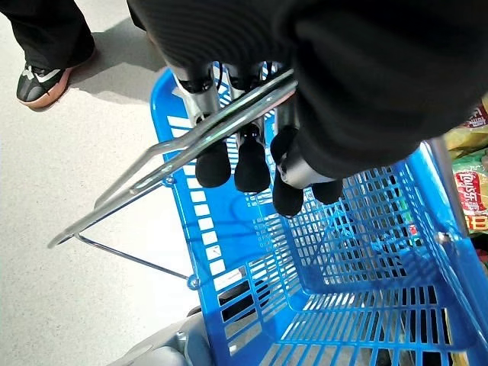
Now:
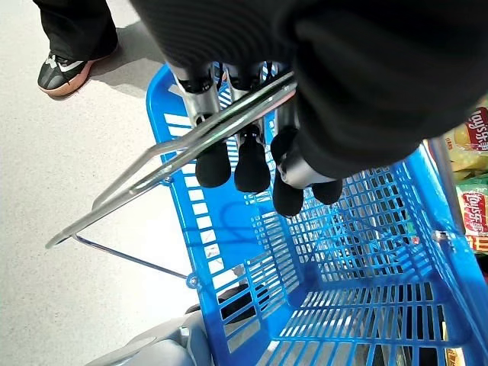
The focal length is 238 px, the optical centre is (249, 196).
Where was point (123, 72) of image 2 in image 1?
[103, 77]
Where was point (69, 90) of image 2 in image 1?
[49, 100]
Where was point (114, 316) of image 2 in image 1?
[116, 324]
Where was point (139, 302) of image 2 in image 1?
[140, 308]
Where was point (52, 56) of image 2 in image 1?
[28, 67]
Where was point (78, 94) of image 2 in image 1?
[59, 104]
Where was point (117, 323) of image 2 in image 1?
[120, 331]
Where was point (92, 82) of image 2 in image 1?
[72, 90]
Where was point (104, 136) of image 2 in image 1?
[89, 145]
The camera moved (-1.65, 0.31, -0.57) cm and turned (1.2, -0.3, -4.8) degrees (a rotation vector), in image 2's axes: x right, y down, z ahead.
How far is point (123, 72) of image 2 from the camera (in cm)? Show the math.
In image 1: (103, 77)
Lens distortion: small
Corrected for the turn = (103, 77) rotated by (-1.2, 0.3, 4.8) degrees = (116, 72)
Disparity in x = 116 − 123 = -7 px, too small to triangulate
Depth ≈ 68.4 cm
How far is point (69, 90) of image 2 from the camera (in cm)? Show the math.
In image 1: (49, 100)
Lens distortion: small
Corrected for the turn = (49, 100) rotated by (-1.2, 0.3, 4.8) degrees = (61, 90)
Disparity in x = 61 − 69 = -8 px, too small to triangulate
Depth ≈ 64.3 cm
